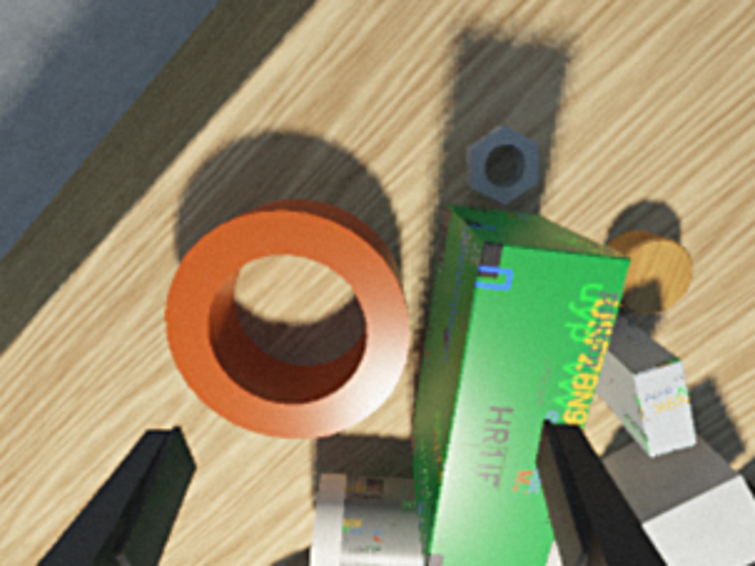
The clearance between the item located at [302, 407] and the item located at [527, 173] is 2.1 inches.
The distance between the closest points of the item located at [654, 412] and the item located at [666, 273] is 0.3 inches.
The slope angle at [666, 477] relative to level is 90°.
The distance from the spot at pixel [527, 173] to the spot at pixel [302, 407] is 6.3 inches.
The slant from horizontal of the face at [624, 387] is 90°.
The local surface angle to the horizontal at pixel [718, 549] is 0°.
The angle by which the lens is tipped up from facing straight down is 15°.
